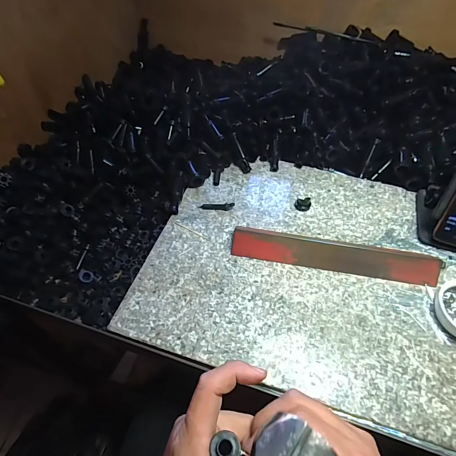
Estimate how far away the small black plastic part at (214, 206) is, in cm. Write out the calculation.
Endpoints: (198, 207), (234, 205)
Real size ≈ 5.3 cm
Size in pixels = √((234 - 198)² + (207 - 205)²) = 36 px
Focal length ≈ 320 px
Distance from the camera = focal length × real size / size in pixels = 320 × 5.3 / 36 = 47.1 cm
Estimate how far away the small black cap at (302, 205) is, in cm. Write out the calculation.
Endpoints: (294, 204), (311, 204)
Real size ≈ 2.6 cm
Size in pixels = 311 - 294 = 17 px
Distance from the camera = focal length × real size / size in pixels = 320 × 2.6 / 17 = 48.9 cm
